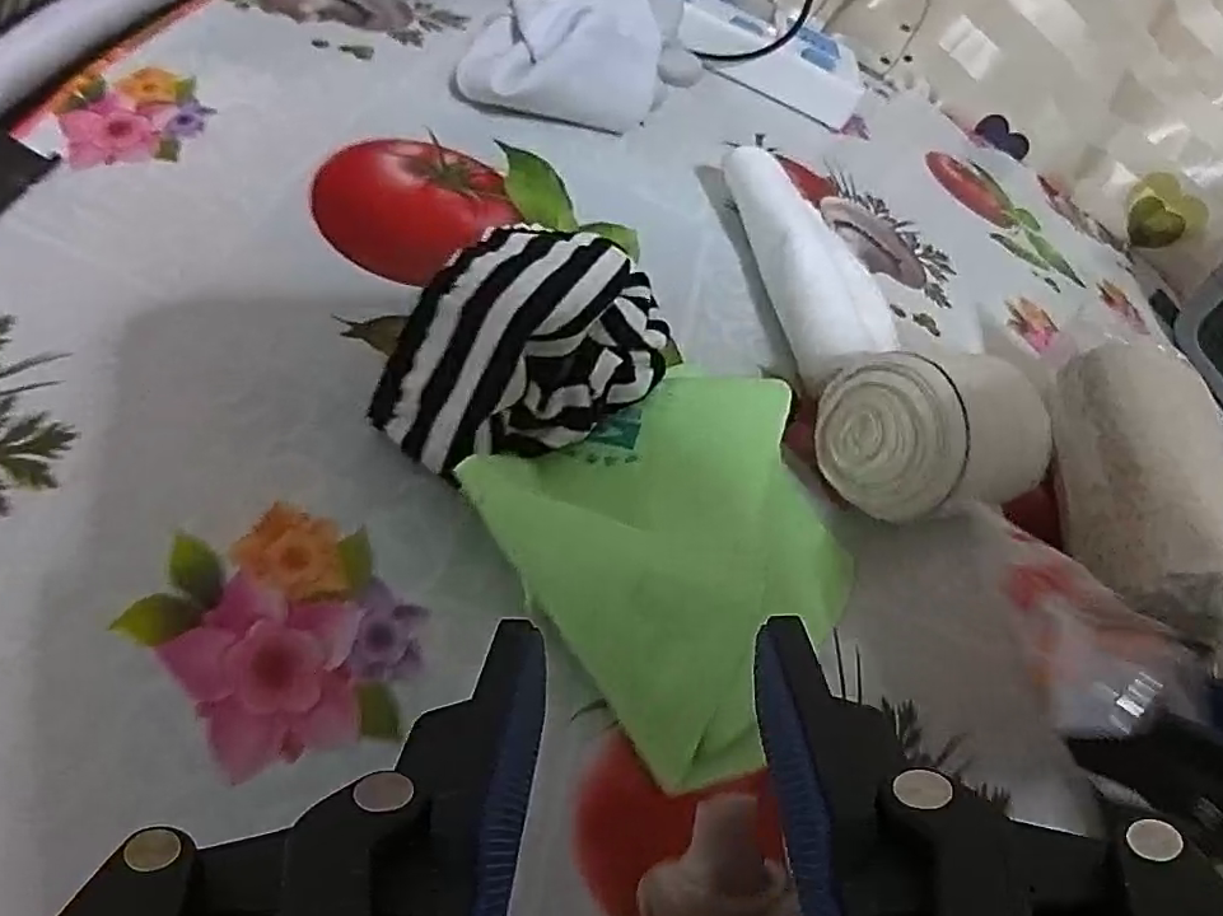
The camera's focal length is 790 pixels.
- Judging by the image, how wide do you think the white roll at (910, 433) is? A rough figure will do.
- 39 mm
